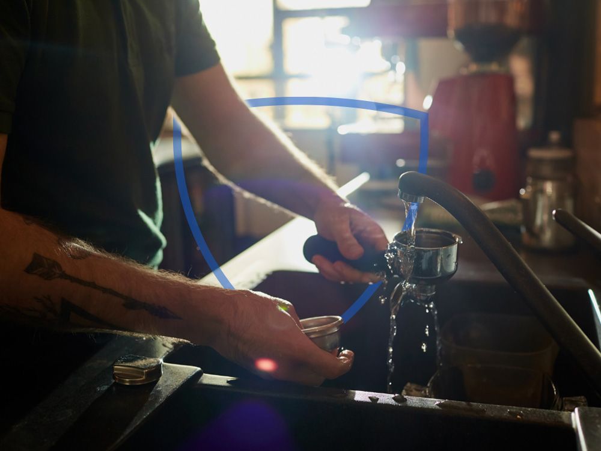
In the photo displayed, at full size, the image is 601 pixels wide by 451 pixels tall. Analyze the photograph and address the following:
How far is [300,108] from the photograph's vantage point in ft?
17.1

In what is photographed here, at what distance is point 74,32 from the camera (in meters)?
0.93

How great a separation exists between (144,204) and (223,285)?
252 mm

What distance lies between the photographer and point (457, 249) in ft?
2.40

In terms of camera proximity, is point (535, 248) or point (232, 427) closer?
point (232, 427)

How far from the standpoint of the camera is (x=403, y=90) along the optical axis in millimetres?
4078

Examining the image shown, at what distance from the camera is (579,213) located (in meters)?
1.59

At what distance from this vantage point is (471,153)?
186cm

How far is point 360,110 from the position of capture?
4.80 m

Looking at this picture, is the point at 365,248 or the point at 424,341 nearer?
the point at 424,341

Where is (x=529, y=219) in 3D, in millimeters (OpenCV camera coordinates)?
(510, -14, 1344)

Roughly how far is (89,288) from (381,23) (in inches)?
66.5

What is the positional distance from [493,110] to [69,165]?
4.28 ft

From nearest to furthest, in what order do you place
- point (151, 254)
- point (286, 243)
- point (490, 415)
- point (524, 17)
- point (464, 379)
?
point (490, 415) → point (464, 379) → point (151, 254) → point (286, 243) → point (524, 17)

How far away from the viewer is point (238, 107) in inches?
54.3

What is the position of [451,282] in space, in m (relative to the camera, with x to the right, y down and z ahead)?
(0.28, 0.11, 1.13)

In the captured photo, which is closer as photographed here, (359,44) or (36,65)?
(36,65)

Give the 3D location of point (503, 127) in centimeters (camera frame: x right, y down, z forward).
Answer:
(62, -30, 183)

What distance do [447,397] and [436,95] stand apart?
1.32 metres

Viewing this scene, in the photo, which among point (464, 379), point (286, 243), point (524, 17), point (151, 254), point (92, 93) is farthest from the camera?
point (524, 17)

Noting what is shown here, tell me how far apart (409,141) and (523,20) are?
0.53 meters

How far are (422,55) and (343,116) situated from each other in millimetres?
735

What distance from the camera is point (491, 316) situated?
1037 mm
